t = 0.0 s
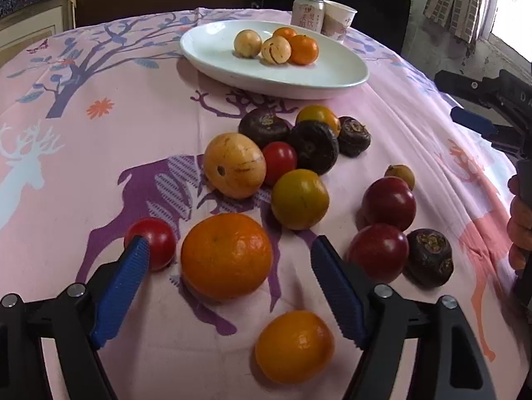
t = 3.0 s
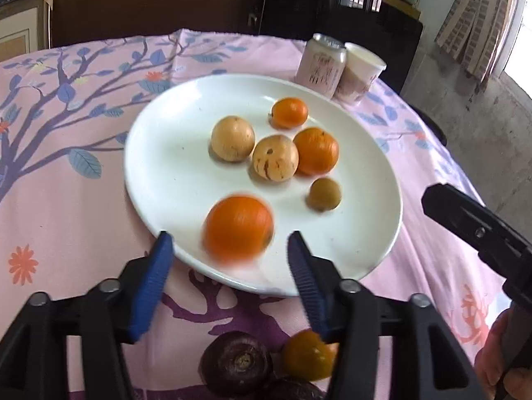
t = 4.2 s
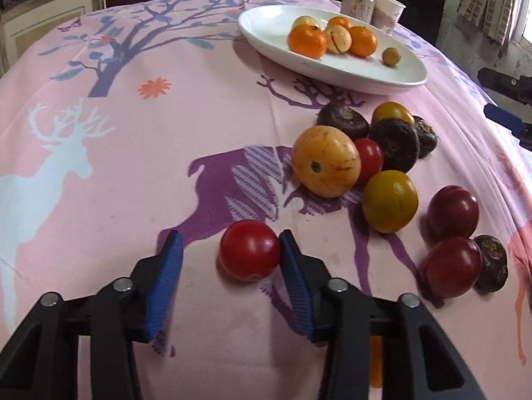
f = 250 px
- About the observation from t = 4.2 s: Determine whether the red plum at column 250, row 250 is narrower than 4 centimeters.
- Yes.
